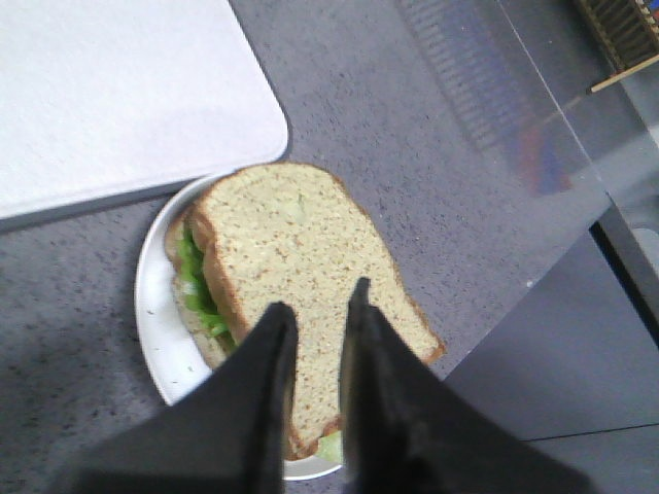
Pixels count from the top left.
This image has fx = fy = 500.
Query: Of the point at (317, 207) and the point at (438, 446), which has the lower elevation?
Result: point at (317, 207)
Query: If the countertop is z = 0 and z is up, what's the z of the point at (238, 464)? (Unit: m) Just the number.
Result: 0.199
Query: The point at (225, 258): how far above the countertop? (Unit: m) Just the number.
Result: 0.055
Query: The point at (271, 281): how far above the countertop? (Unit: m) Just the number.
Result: 0.058
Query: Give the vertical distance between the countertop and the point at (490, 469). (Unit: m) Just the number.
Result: 0.215
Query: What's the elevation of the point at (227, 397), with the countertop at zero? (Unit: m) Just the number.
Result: 0.183
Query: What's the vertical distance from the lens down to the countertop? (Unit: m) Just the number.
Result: 0.253
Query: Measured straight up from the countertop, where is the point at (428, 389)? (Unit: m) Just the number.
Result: 0.198
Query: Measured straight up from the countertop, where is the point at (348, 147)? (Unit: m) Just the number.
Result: 0.000
